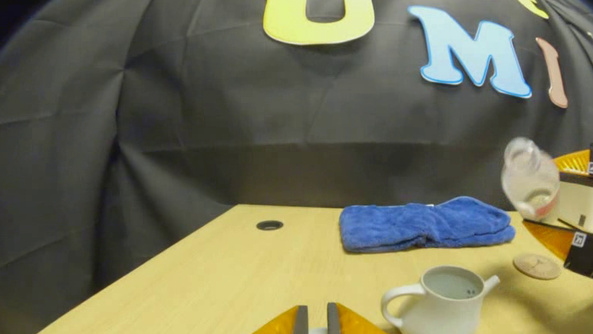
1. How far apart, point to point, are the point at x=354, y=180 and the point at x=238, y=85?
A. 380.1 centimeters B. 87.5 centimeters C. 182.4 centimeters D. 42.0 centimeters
D. 42.0 centimeters
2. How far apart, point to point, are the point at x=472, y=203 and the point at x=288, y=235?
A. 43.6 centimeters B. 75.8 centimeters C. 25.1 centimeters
A. 43.6 centimeters
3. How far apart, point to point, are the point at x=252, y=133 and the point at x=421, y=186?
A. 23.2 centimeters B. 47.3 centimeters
B. 47.3 centimeters
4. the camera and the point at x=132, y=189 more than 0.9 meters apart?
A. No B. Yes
A. No
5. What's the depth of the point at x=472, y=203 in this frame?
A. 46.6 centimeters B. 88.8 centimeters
A. 46.6 centimeters
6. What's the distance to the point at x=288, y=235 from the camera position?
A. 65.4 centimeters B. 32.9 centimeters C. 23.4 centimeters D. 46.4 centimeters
D. 46.4 centimeters
